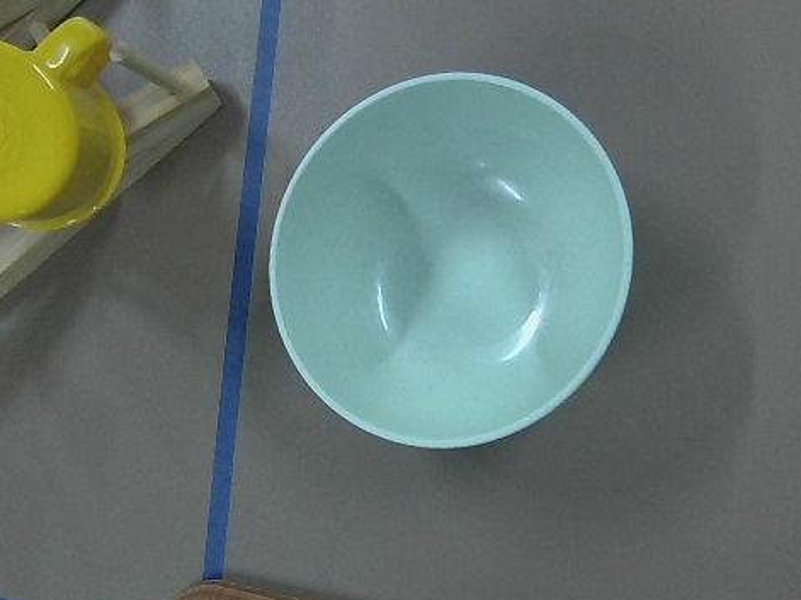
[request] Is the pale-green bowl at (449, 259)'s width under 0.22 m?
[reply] yep
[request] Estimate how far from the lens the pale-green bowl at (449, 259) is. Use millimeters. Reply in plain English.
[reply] From where the picture was taken, the pale-green bowl at (449, 259) is about 335 mm away.
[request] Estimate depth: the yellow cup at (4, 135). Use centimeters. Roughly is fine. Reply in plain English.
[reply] In this image, the depth of the yellow cup at (4, 135) is roughly 29 cm.
